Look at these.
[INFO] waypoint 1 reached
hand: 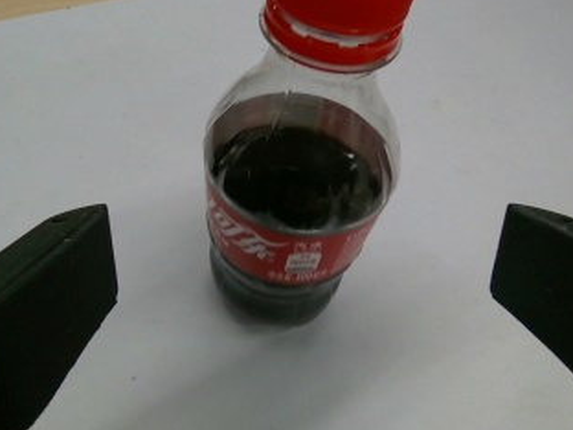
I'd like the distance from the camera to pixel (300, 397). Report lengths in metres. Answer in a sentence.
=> Looking through the camera, pixel (300, 397) is about 0.181 m away.
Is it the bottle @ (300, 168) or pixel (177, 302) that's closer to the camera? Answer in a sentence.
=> Checking the bottle @ (300, 168) against pixel (177, 302), the one with less depth is the bottle @ (300, 168).
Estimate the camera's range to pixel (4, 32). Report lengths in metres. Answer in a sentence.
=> The range from the camera to pixel (4, 32) is 0.293 m.
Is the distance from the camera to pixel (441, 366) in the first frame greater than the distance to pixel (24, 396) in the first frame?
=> Yes
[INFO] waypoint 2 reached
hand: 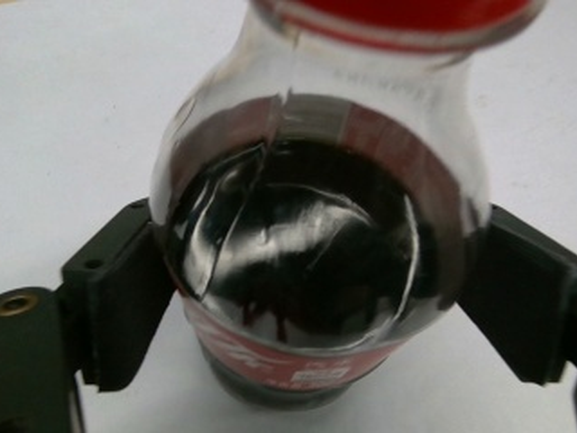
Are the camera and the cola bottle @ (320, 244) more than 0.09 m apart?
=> No
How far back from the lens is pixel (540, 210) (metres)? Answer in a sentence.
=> The camera's distance to pixel (540, 210) comes out to 0.203 m.
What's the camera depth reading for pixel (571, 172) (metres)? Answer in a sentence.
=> The distance from the camera to pixel (571, 172) is 0.219 m.
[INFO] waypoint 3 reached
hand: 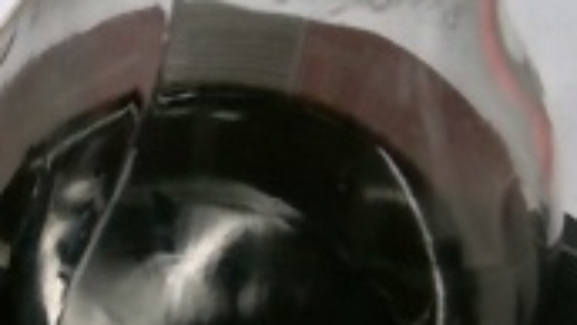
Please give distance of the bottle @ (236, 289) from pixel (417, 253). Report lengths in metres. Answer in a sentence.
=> The estimated distance from pixel (417, 253) to the bottle @ (236, 289) is 0.018 m.
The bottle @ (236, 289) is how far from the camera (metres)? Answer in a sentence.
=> The bottle @ (236, 289) is at a depth of 0.067 m.
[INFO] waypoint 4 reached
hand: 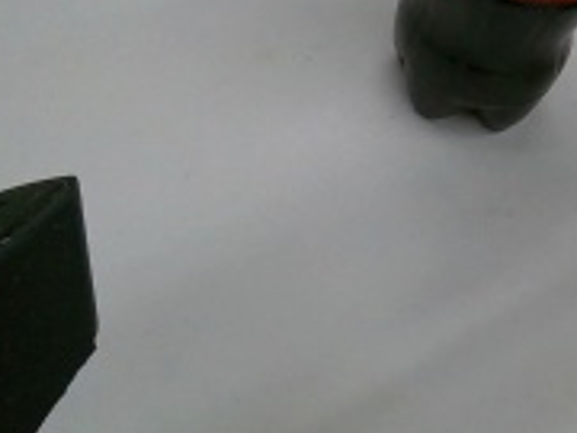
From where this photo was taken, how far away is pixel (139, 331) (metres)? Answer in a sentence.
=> The z-distance from the camera to pixel (139, 331) is 0.202 m.
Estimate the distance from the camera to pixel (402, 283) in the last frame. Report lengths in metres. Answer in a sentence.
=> The distance between the lens and pixel (402, 283) in the last frame is 0.213 m.
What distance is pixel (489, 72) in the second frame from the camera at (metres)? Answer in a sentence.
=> From the lens, pixel (489, 72) in the second frame is about 0.259 m away.
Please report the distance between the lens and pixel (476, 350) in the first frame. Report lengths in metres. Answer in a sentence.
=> The estimated depth of pixel (476, 350) in the first frame from the camera is 0.203 m.
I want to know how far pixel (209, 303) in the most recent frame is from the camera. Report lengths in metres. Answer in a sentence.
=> From where the picture was taken, pixel (209, 303) in the most recent frame is about 0.208 m away.
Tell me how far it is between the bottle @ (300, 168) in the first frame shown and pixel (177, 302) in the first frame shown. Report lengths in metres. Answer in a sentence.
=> distance from the bottle @ (300, 168) in the first frame shown to pixel (177, 302) in the first frame shown is roughly 0.113 m
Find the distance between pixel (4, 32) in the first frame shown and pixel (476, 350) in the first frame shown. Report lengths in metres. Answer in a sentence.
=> The real-world distance between pixel (4, 32) in the first frame shown and pixel (476, 350) in the first frame shown is approximately 0.382 m.
